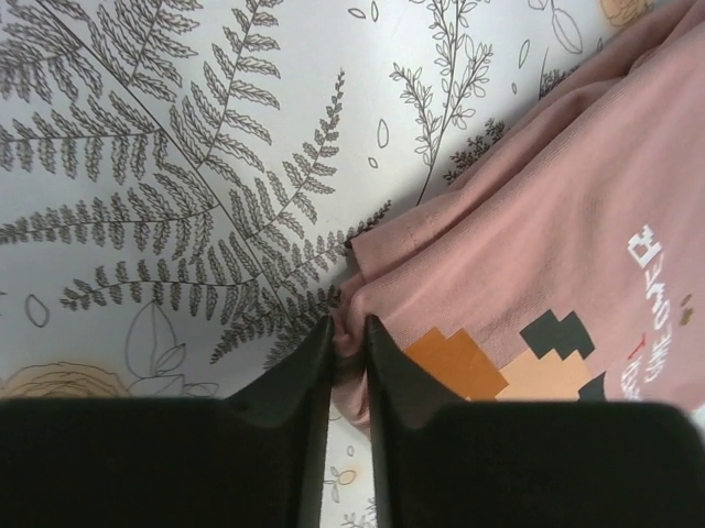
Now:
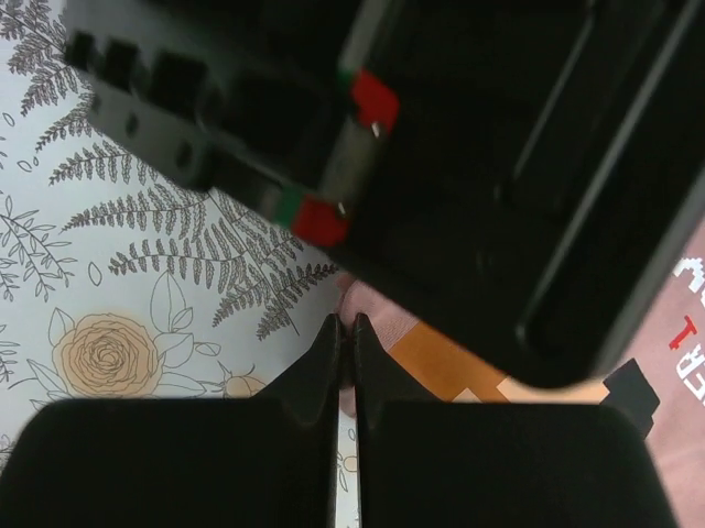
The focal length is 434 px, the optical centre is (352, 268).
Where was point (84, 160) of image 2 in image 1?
[16, 139]
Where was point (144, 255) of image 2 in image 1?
[119, 282]
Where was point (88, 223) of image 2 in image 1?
[25, 239]
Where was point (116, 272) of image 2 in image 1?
[73, 306]
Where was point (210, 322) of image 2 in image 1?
[208, 359]
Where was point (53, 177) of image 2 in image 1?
out of view
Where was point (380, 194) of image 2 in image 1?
moved
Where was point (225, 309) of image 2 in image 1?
[228, 343]
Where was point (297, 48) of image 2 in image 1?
out of view
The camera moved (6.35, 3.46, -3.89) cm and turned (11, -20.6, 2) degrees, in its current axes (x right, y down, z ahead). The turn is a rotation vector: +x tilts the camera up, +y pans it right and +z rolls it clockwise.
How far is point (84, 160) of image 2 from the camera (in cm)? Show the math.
In image 1: (16, 139)
Lens distortion: small
Without the rotation = (16, 139) rotated by (-11, 20.6, -2) degrees = (222, 248)
Shift in x = 222 - 84 = 138 px
Pixels from centre = 222 - 352 = -130 px
Depth = (focal length × move right - pixels from centre × move ahead) / shift = (434 × 6.35 - (-130) × (-3.89)) / 138 = (2755.9 - 505.7) / 138 = 2250.2 / 138 = 16.3 cm
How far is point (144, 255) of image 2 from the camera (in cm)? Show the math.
In image 1: (119, 282)
Lens distortion: small
Without the rotation = (119, 282) rotated by (-11, 20.6, -2) degrees = (293, 366)
Shift in x = 293 - 144 = 149 px
Pixels from centre = 293 - 352 = -59 px
Depth = (focal length × move right - pixels from centre × move ahead) / shift = (434 × 6.35 - (-59) × (-3.89)) / 149 = (2755.9 - 229.51) / 149 = 2526.39 / 149 = 17.0 cm
